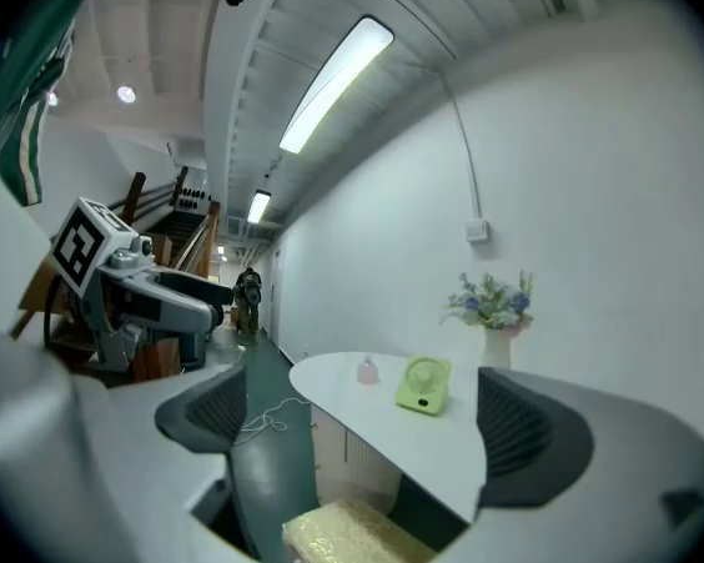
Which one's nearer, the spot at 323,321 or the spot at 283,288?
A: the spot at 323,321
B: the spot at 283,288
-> A
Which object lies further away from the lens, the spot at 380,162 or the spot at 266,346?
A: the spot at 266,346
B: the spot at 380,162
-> A
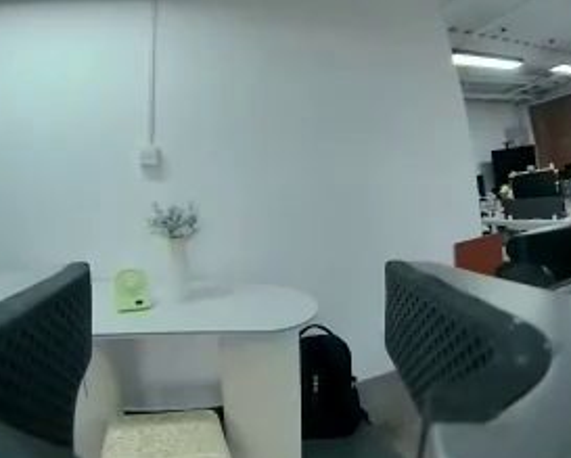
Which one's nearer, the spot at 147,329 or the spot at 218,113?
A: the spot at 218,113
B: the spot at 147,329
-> B
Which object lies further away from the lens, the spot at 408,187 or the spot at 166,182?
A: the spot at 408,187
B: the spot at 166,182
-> A
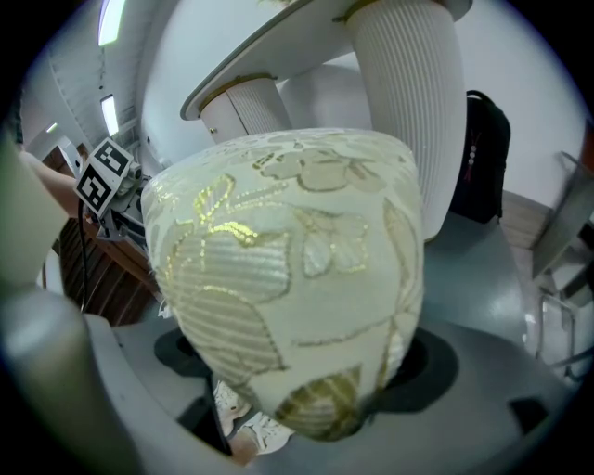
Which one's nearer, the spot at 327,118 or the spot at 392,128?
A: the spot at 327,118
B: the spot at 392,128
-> B
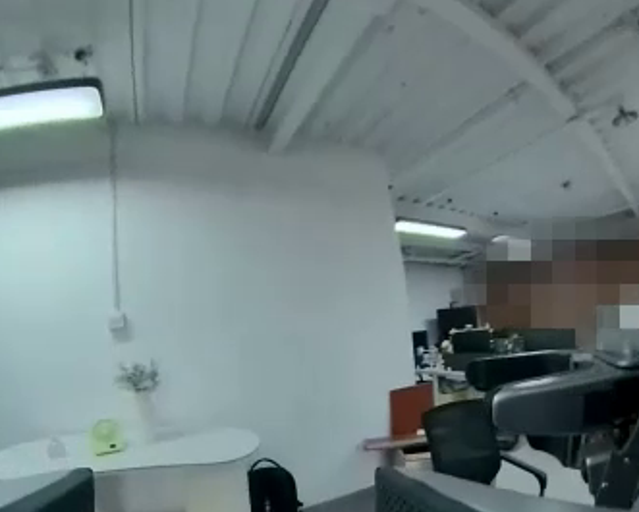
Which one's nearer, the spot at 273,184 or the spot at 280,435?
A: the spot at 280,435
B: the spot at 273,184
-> A
